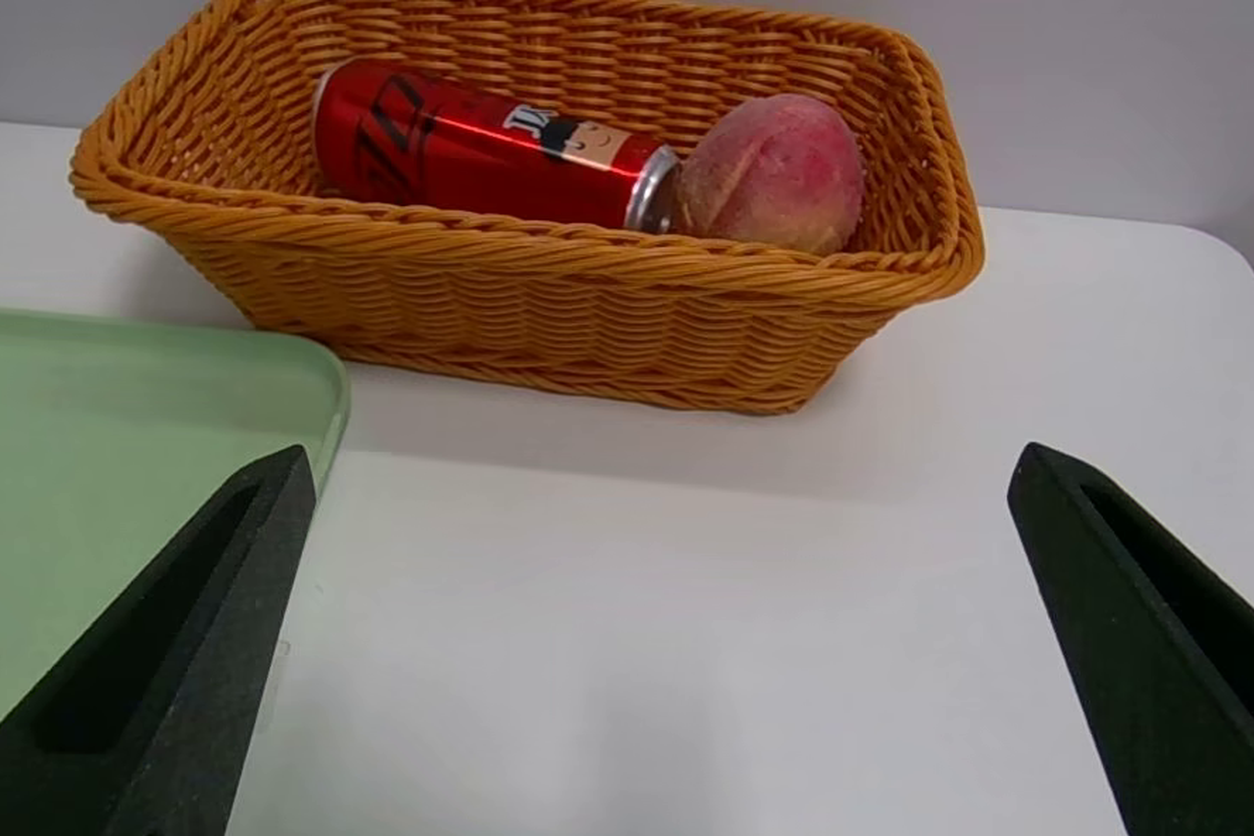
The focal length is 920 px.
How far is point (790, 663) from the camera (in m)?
0.291
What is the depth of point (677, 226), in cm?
37.1
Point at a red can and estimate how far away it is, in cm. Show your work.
Position in the image: (424, 143)
Edges: (314, 123), (675, 168)
Size in the image = √((675 − 314)² + (168 − 123)²) = 364 px
Real size ≈ 15.4 cm
Distance from the camera = focal length × real size / size in the image = 920 × 15.4 / 364 = 38.9 cm
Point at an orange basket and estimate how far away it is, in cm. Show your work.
Position in the image: (681, 322)
Edges: (80, 143), (980, 235)
Size in the image = √((980 − 80)² + (235 − 143)²) = 905 px
Real size ≈ 29.6 cm
Distance from the camera = focal length × real size / size in the image = 920 × 29.6 / 905 = 30.1 cm
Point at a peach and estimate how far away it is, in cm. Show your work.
Position in the image: (770, 188)
Edges: (688, 156), (862, 182)
Size in the image = √((862 − 688)² + (182 − 156)²) = 176 px
Real size ≈ 6.7 cm
Distance from the camera = focal length × real size / size in the image = 920 × 6.7 / 176 = 35.0 cm
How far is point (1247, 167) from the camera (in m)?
0.454
